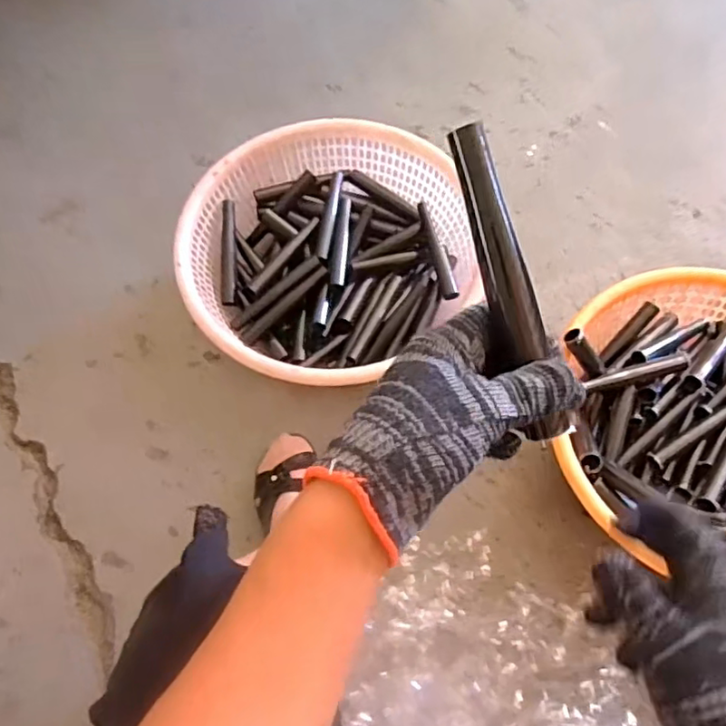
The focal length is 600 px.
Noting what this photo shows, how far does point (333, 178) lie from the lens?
89.5 centimetres

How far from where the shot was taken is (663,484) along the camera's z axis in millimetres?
703

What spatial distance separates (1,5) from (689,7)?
1.298 m

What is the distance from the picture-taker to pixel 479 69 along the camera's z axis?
112.4 centimetres

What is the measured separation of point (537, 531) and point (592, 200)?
0.544 m

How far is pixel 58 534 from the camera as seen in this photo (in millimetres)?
760

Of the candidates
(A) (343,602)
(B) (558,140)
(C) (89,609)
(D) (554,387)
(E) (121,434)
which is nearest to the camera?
(A) (343,602)

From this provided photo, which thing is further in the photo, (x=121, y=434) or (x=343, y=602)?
(x=121, y=434)

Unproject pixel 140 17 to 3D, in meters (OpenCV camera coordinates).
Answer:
(-0.395, -0.612, 1.156)

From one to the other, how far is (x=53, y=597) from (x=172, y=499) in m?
0.175

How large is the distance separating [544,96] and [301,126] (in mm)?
469

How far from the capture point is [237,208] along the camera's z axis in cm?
88.3

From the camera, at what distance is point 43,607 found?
2.347 ft

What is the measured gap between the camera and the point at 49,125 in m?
1.045

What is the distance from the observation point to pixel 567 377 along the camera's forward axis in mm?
270

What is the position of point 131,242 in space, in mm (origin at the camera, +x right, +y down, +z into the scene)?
(-339, -173, 921)

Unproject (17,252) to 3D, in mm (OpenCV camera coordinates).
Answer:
(-516, -161, 943)

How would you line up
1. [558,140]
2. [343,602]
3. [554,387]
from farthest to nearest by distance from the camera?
[558,140]
[554,387]
[343,602]

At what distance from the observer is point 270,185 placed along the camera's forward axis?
909 millimetres

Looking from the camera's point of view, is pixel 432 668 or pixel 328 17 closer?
pixel 432 668

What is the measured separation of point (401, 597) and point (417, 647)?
0.057 metres

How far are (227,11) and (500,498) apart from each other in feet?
3.307

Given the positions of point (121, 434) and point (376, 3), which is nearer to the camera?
point (121, 434)
